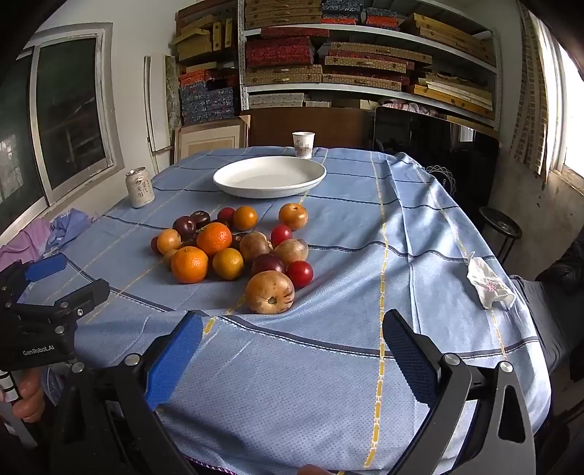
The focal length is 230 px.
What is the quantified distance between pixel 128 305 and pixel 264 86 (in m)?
1.595

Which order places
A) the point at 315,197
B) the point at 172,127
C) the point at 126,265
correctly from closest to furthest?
1. the point at 126,265
2. the point at 315,197
3. the point at 172,127

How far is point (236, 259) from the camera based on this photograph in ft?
0.836

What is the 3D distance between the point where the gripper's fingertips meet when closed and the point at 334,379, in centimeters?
7.9

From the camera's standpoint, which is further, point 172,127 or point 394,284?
point 172,127

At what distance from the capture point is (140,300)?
212 millimetres

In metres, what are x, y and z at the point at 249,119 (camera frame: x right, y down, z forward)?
(-0.311, -0.916, 1.381)

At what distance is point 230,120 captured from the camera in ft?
4.585

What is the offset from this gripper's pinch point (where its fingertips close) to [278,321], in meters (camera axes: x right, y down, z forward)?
(-0.015, 0.033, 0.079)

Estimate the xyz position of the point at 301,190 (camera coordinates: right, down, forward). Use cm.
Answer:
(1.6, -11.4, 42.6)

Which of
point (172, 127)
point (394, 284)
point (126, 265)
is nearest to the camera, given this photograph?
point (394, 284)

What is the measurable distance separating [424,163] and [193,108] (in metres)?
1.816

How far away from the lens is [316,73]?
44.98 inches

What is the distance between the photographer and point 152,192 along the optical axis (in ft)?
1.555

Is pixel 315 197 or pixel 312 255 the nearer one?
pixel 312 255

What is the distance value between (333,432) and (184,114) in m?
2.116

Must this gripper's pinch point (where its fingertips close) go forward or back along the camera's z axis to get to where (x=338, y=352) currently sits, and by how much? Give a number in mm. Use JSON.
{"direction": "forward", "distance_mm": 52}

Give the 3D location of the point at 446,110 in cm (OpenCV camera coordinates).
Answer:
(108.7, -98.5, 108.3)

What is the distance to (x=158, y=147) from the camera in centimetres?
140.9

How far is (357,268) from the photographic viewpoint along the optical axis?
262 millimetres

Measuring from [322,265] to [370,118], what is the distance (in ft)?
4.532

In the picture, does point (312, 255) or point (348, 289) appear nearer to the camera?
point (348, 289)

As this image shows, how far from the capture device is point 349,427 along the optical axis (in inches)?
4.67

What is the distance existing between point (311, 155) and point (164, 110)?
1.478 metres

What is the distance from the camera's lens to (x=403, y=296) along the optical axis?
234 millimetres

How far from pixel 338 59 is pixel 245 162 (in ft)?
3.862

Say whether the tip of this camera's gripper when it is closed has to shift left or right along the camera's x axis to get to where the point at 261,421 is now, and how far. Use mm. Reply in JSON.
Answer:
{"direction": "left", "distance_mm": 23}
